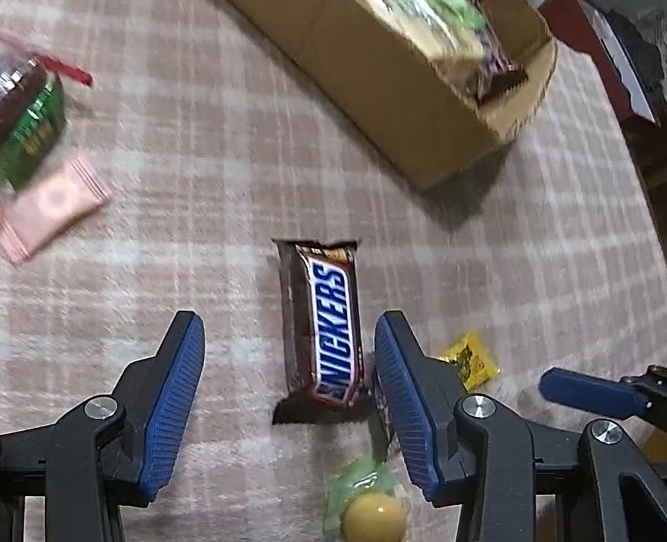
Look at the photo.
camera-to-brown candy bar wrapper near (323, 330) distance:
0.166m
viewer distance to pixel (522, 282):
0.262m
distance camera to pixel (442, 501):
0.071m
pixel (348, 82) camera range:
0.206m
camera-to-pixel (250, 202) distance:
0.189m
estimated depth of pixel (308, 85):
0.221m
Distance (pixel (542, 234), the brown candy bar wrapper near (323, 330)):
0.198m
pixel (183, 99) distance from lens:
0.184m
